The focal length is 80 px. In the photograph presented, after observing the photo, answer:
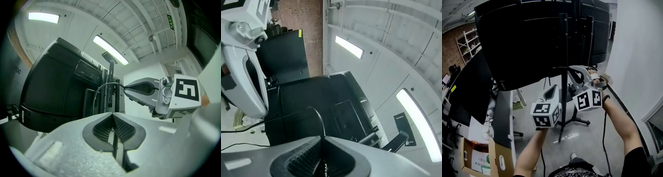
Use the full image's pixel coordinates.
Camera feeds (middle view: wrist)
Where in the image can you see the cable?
[318, 114]

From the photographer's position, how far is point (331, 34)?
3.002 m

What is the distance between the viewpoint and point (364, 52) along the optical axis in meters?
1.880

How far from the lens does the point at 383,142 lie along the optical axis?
413 millimetres

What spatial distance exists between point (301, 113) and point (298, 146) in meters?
0.359

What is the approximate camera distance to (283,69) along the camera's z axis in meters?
0.565

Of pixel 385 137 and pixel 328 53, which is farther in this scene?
pixel 328 53

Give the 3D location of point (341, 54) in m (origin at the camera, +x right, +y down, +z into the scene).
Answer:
(0.365, -1.235, 2.841)

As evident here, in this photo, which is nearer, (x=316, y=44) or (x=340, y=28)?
(x=340, y=28)

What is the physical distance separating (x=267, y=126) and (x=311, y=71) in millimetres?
3901

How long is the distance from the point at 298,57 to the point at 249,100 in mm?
578

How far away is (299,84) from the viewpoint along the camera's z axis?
0.511 m

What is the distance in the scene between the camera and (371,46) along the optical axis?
1.634 metres

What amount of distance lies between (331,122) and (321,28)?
11.568ft

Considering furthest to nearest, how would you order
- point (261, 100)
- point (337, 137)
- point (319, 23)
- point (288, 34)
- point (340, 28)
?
point (319, 23)
point (340, 28)
point (288, 34)
point (337, 137)
point (261, 100)

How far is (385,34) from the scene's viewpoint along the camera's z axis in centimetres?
125.1

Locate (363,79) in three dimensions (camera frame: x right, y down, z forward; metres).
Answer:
(0.876, -0.259, 2.180)

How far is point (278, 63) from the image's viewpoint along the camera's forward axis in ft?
1.677
